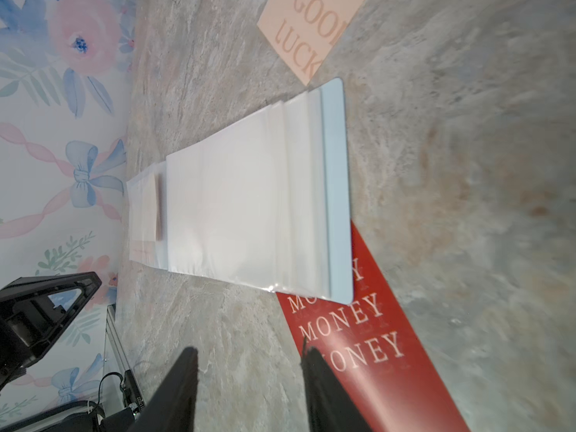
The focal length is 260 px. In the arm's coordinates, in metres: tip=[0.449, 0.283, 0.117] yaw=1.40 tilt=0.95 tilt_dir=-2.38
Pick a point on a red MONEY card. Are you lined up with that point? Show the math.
Red MONEY card: pixel (362, 342)
Spot straight below the gripper: (379, 305)
Gap right in the image ≈ -0.012 m
Gap up in the image ≈ -0.025 m
Image right, in the arm's axes = (cos(yaw), sin(yaw)) = (cos(1.40), sin(1.40)) = (0.170, 0.985)
Image up, in the arm's axes = (-sin(yaw), cos(yaw)) = (-0.985, 0.170)
Move = gap right × image right + gap up × image up = -0.012 × (0.170, 0.985) + (-0.025) × (-0.985, 0.170) = (0.023, -0.016) m
Target = tip + move = (0.449, 0.283) + (0.023, -0.016) = (0.472, 0.267) m
Length of the move = √(0.023² + (-0.016)²) = 0.028 m
Lined up (within 0.02 m)? 0.028 ≥ 0.02, so no
